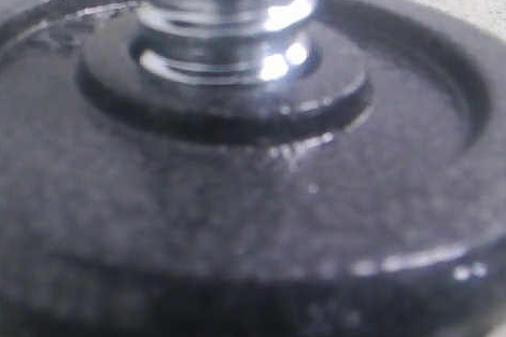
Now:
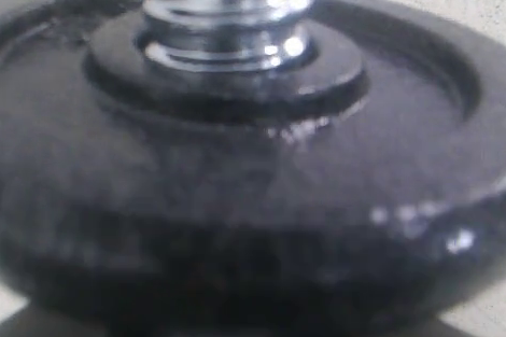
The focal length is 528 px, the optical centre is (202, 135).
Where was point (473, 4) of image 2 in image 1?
[483, 1]
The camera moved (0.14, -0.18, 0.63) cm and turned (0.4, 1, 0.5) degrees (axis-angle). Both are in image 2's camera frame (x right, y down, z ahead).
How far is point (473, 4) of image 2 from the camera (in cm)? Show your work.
Match in image 1: (483, 1)
Lens distortion: small
Corrected for the turn = (483, 1) rotated by (-0.4, -1, -0.5) degrees = (470, 4)
Shift in x = 470 - 473 = -3 px, too small to triangulate
Estimated depth ≈ 22.4 cm
